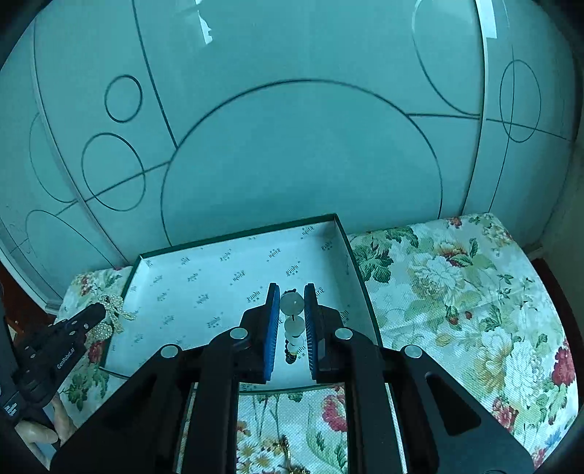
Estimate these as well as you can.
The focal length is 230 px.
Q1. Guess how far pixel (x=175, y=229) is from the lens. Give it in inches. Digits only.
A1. 14.0

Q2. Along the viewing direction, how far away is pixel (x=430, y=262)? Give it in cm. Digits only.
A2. 25.6

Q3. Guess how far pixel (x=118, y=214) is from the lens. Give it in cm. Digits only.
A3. 32.5

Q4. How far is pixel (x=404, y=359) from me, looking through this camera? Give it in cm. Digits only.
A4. 6.2

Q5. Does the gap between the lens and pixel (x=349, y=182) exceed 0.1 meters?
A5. yep

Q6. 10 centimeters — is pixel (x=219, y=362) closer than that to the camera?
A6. yep

